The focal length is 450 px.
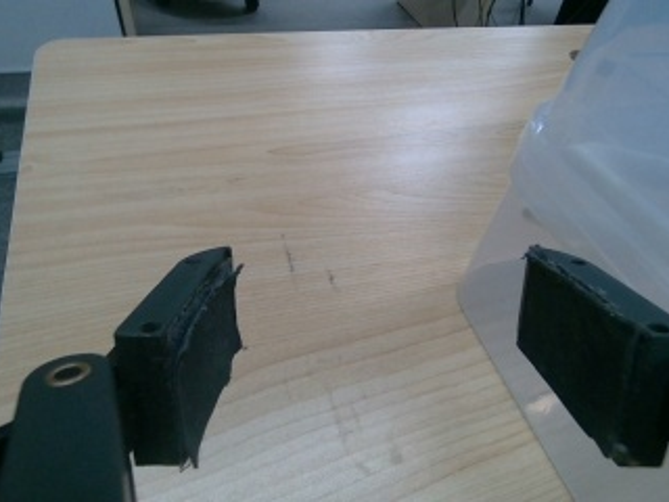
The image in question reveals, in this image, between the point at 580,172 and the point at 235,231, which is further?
the point at 235,231

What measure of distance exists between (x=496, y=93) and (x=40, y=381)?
447 millimetres

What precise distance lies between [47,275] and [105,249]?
3.1cm

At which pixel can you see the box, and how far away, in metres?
[659, 157], 0.146 metres

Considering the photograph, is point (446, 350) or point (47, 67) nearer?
point (446, 350)

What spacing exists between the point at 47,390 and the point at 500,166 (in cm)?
34.9

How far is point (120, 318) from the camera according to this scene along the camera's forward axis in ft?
0.747

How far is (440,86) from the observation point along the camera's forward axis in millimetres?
422

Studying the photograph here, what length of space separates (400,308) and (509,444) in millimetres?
85

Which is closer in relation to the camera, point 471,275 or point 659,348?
point 659,348

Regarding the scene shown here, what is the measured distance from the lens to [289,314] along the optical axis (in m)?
0.243

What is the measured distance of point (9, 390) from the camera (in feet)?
0.651

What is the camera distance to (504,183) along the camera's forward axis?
13.47 inches

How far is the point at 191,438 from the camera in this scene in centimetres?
7.5

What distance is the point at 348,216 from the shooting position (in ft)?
0.974

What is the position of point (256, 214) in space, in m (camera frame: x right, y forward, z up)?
(-0.050, 0.287, 0.023)

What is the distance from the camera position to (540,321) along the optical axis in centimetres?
9.4

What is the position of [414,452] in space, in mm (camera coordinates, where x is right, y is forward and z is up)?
(37, 206, -92)
